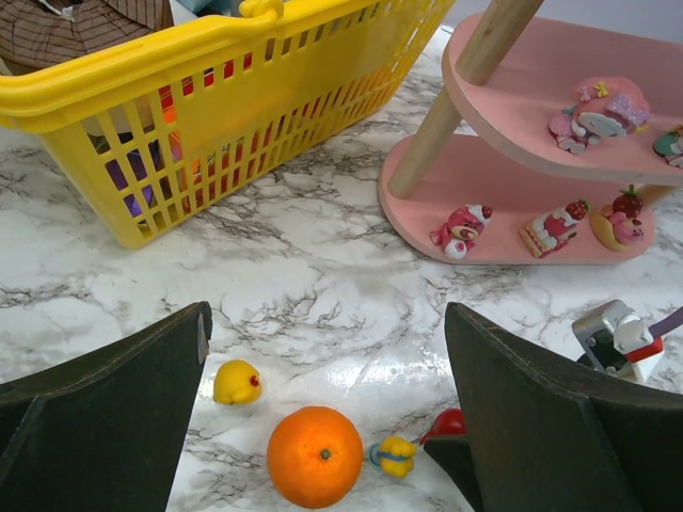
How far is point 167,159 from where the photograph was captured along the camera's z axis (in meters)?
0.31

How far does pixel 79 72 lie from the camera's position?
18.9 cm

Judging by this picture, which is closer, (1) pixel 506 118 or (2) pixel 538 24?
(1) pixel 506 118

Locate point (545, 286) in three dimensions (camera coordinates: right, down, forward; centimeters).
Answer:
(24.8, 3.1, 51.1)

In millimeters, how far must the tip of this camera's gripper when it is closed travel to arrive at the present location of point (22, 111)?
163

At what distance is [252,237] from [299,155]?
126 millimetres

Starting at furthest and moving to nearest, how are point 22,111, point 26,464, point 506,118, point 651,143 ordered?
point 651,143 > point 506,118 > point 22,111 > point 26,464

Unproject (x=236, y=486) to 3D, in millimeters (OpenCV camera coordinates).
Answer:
(-90, 188, 344)

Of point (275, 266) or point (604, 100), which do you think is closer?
point (604, 100)

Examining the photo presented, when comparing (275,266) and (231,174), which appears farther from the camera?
(275,266)

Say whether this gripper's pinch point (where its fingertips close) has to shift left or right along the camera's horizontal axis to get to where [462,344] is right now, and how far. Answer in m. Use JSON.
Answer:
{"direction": "right", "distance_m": 0.043}

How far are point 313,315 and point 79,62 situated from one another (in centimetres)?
28.9

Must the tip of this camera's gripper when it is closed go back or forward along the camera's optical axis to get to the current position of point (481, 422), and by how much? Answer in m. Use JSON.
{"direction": "back", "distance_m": 0.038}

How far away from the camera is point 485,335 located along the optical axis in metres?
0.11

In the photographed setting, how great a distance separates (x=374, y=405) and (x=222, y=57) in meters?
0.32

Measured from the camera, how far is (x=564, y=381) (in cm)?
7.9

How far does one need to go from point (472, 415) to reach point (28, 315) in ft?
1.29

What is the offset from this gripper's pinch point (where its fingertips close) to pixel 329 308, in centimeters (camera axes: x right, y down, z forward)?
(-0.9, 3.0, 28.0)

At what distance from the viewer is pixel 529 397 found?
0.08 metres

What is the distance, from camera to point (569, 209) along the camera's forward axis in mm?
444

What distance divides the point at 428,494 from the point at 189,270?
309mm

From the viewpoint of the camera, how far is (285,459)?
0.31 meters

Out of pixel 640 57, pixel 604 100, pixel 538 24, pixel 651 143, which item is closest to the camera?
pixel 604 100

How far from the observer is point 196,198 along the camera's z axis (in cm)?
39.7

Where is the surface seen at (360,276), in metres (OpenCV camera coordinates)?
(0.017, 0.017, 0.454)

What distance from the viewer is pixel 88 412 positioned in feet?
0.26
